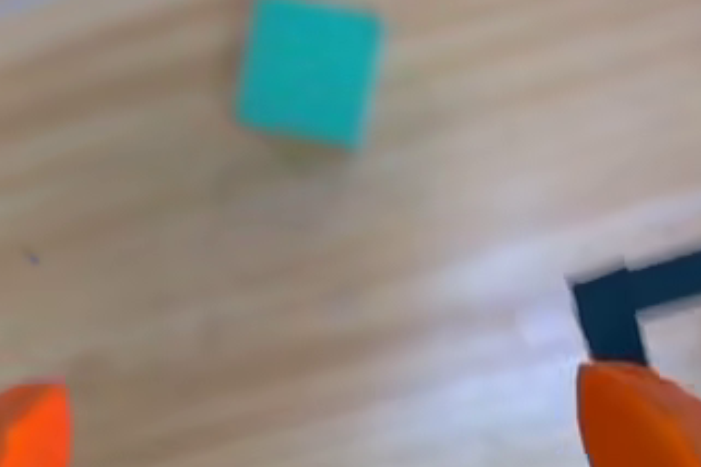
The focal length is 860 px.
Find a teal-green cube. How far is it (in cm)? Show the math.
Location: (311, 53)
Edges: (297, 136), (322, 5)
Size in pixels = sqrt((322 - 297)^2 + (136 - 5)^2) = 133 px
Physical size: about 4.0 cm
Distance from the camera = focal length * physical size / size in pixels = 860 * 4.0 / 133 = 25.9 cm
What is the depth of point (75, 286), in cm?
32.9
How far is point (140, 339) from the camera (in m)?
0.33
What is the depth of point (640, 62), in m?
0.29
